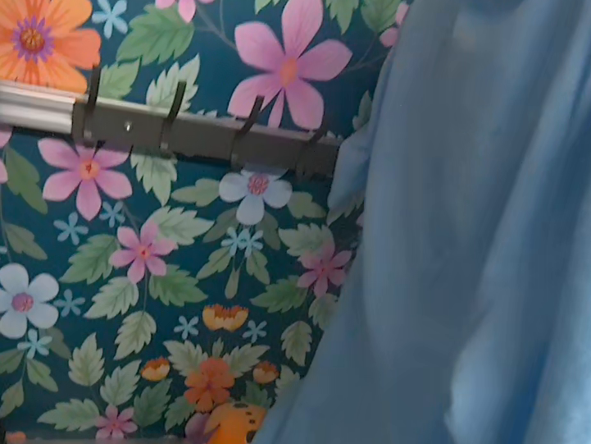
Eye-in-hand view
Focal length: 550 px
Q1. 9 cm: is the spot at (x=577, y=309) farther than that from the camera?
A) Yes
B) No
A1. A

Q2. How much farther into the scene does the spot at (x=4, y=368) lie than the spot at (x=500, y=48)?
A) 19.2 cm
B) 11.6 cm
C) 31.7 cm
A2. C

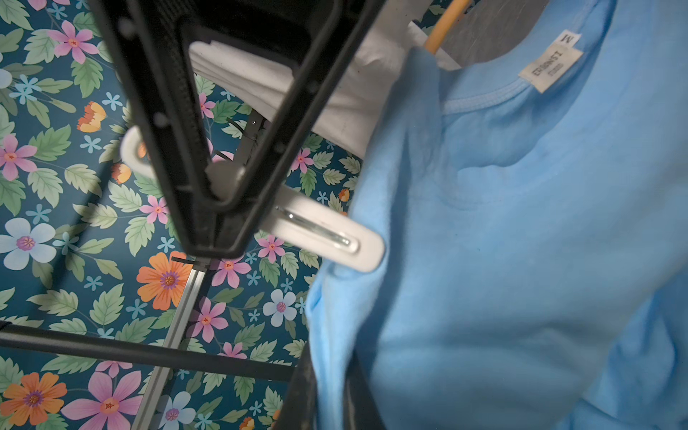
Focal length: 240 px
Q3. 30 cm: is the spot at (x=271, y=393) farther than that from the camera?
A) No
B) Yes
A3. B

Q4. How much farther into the scene does the spot at (x=77, y=352) lie than the spot at (x=326, y=98)?
A) 22.8 cm
B) 46.8 cm
A4. A

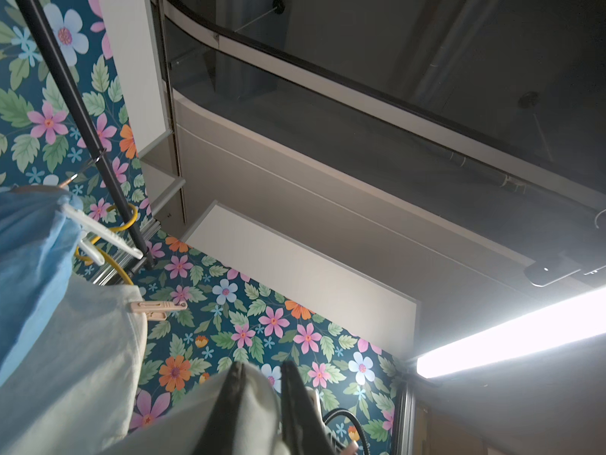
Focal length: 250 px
Q5. 21 cm: is the spot at (x=88, y=123) farther than that from the camera?
A) Yes
B) No
A5. A

Q6. How much farther into the scene does the spot at (x=366, y=343) lie than the spot at (x=525, y=314)?
A) 36.6 cm
B) 59.1 cm
C) 14.0 cm
D) 22.7 cm
A6. A

